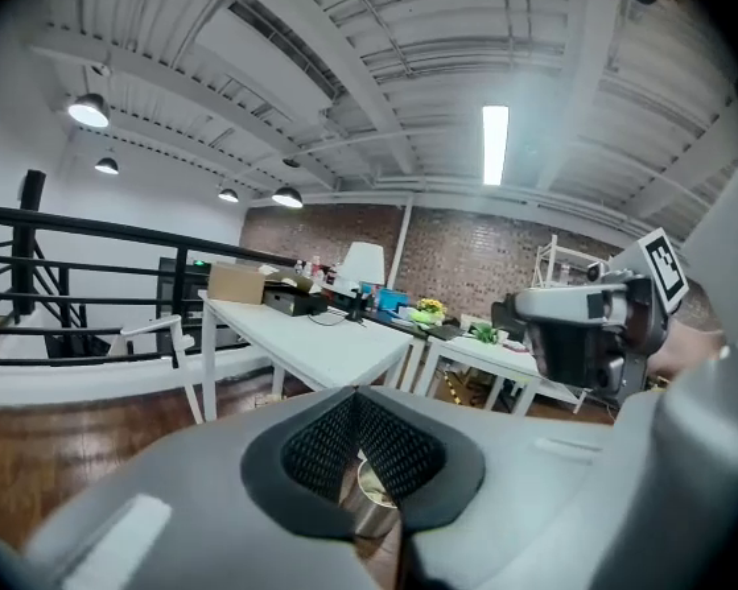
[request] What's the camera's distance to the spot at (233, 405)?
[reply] 103 cm
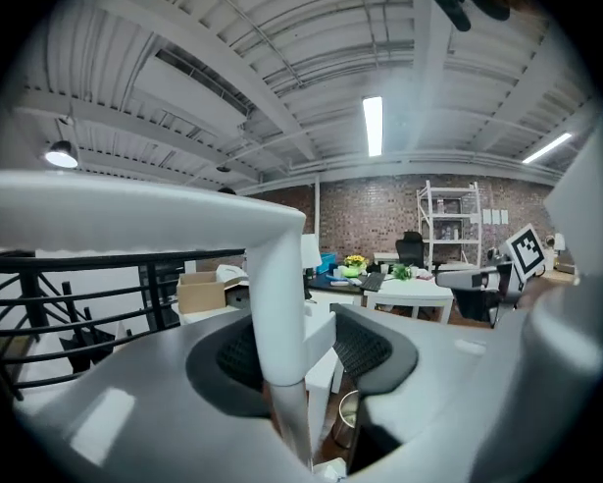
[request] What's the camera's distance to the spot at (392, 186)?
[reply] 272 cm
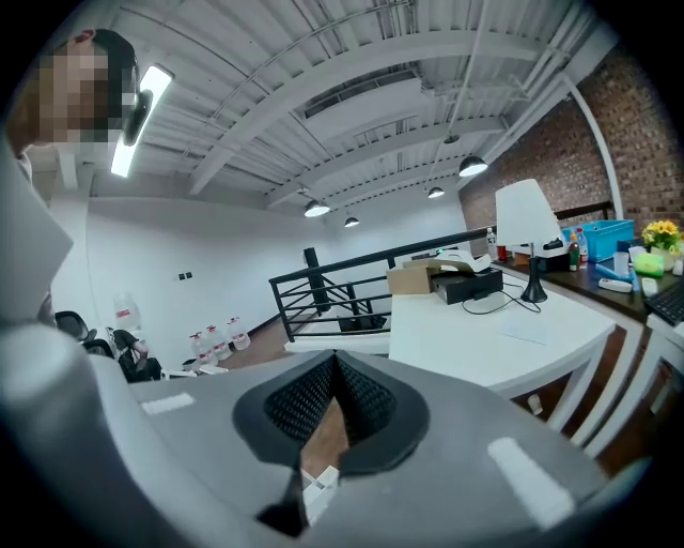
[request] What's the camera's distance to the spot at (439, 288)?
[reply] 61 cm
